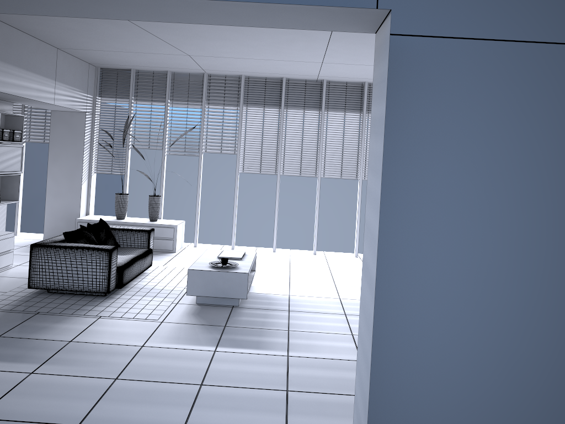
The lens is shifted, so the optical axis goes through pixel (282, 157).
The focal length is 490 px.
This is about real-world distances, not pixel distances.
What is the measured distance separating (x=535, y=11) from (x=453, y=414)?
1909 millimetres

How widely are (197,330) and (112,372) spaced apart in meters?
1.04

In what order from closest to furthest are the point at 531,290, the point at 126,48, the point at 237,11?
the point at 237,11 < the point at 531,290 < the point at 126,48

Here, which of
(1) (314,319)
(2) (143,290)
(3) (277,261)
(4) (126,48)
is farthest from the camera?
(3) (277,261)

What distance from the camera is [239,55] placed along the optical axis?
22.7ft

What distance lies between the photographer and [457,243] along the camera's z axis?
2262mm

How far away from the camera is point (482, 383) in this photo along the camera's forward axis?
2.25m

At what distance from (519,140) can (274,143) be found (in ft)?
21.2

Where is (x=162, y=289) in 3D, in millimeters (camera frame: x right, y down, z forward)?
(-1413, 1550, 5726)

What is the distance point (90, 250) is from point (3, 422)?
2493 millimetres

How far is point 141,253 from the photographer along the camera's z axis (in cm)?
622

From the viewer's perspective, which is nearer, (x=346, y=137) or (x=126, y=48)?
(x=126, y=48)

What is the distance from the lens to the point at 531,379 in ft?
7.38

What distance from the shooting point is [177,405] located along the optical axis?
3.11 metres

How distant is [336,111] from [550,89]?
6341 millimetres

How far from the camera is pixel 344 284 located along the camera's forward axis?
255 inches

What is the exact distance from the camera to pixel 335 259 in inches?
320

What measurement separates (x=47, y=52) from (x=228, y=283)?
4303mm

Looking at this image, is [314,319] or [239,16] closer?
[239,16]

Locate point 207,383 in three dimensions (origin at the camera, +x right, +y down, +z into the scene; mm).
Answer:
(-528, 1593, 3436)

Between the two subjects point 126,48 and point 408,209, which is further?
point 126,48

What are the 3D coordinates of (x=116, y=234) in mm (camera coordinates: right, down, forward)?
(-2260, 1046, 6605)

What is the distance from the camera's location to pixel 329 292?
6.05 m
